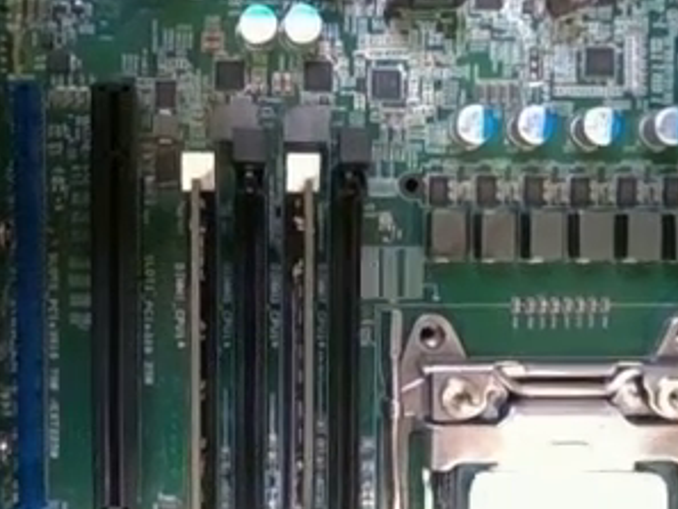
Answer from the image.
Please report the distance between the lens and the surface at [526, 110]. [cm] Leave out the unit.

19.5

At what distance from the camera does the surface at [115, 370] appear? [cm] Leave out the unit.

18.8

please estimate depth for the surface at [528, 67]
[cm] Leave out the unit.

19.8

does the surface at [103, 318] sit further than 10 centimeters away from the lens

yes

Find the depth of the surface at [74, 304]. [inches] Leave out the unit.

7.4

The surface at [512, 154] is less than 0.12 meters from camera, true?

no

